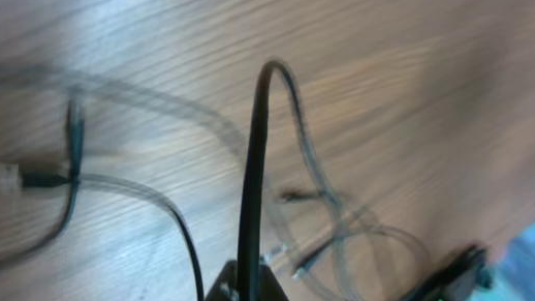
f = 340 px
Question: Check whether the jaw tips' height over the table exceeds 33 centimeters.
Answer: Nope.

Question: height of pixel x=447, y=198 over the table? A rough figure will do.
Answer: Around 0 centimeters.

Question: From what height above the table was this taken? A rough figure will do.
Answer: Around 25 centimeters.

